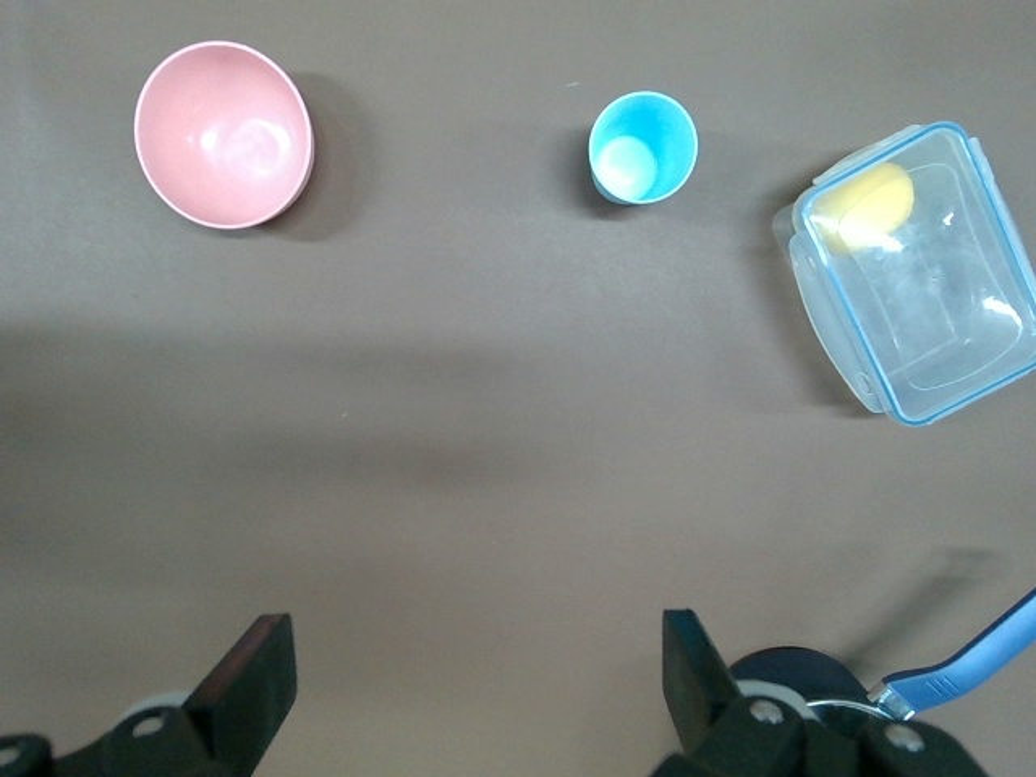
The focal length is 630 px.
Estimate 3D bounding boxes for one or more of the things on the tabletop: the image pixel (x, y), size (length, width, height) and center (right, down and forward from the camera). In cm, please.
1. pink bowl: [224, 136]; [12.9, 12.8, 4.5]; [-22.7, -19.7, 49.8] cm
2. blue cup: [643, 146]; [7.3, 6.8, 6.2]; [9.5, -18.4, 48.7] cm

